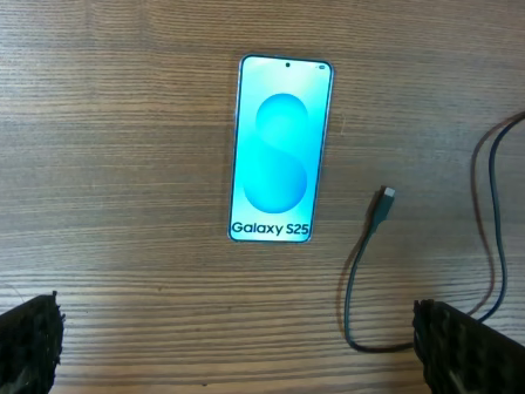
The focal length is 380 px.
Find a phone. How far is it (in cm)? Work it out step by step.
Pixel: (285, 83)
Edges: (272, 240), (287, 59)
Span in pixels = √((287 − 272)² + (240 − 59)²) = 182 px
True span ≈ 14.2 cm
Depth = focal length × true span ÷ span in pixels = 380 × 14.2 ÷ 182 = 29.6 cm
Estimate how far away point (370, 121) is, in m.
0.308
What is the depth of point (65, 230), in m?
0.297
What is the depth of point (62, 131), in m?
0.277
